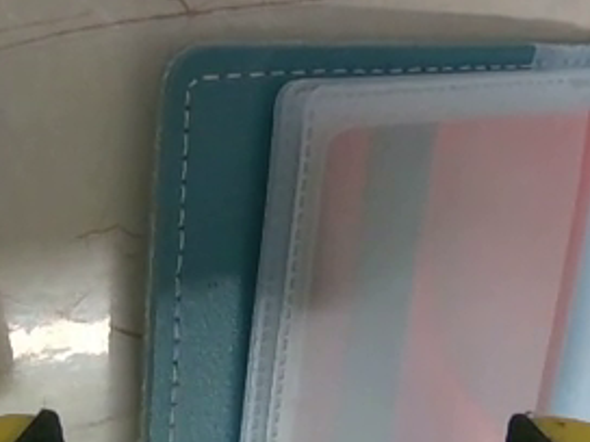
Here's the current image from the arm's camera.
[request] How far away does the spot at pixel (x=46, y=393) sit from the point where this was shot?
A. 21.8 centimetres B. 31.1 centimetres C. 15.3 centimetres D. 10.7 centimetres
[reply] D.
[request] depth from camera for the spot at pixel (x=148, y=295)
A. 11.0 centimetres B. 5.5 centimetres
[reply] A.
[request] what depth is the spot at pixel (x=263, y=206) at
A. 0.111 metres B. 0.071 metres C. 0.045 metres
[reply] A.
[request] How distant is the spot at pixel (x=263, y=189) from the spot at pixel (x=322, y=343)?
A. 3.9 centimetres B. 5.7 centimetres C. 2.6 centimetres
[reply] C.
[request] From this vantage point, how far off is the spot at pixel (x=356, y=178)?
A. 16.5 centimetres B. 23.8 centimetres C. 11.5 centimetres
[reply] C.
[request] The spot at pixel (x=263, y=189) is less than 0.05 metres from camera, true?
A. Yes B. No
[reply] B.
